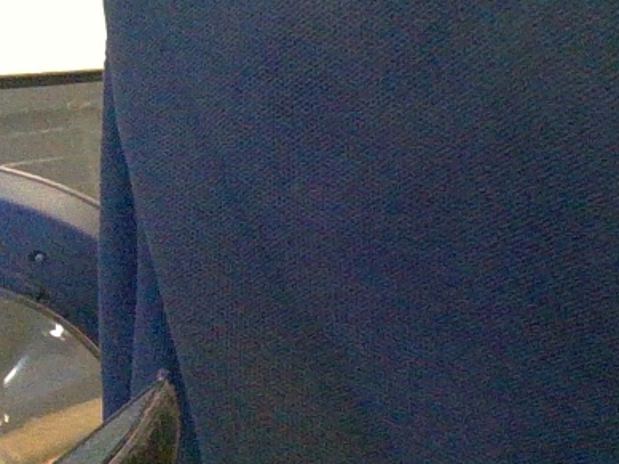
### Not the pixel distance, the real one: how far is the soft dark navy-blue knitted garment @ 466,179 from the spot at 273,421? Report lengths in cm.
approximately 6.1 cm

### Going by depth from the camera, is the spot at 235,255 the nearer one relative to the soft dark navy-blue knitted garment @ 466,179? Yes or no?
no

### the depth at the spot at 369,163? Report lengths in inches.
approximately 4.5 in

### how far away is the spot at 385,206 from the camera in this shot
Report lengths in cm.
approximately 11.4 cm

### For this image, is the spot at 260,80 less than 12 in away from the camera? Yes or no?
yes

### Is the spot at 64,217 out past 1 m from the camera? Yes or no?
no

